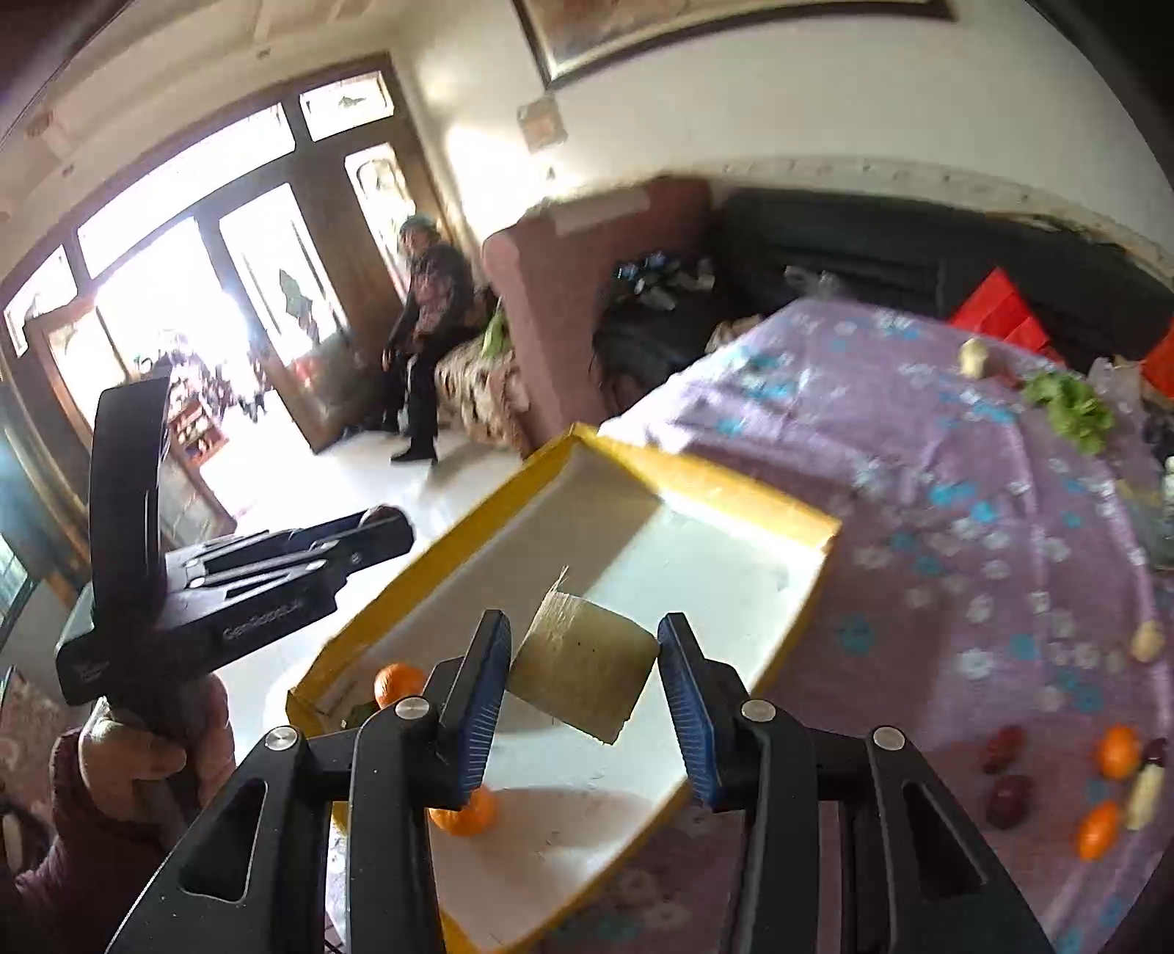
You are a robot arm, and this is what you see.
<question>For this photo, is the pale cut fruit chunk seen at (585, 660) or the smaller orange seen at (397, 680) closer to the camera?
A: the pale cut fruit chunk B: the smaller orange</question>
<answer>A</answer>
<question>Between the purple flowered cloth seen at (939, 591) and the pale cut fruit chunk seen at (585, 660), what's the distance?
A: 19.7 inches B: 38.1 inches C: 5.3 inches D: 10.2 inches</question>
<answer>D</answer>
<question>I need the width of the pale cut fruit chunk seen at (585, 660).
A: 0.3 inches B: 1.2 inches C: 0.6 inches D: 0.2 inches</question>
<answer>B</answer>
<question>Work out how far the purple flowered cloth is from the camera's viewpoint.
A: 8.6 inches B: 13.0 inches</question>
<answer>A</answer>
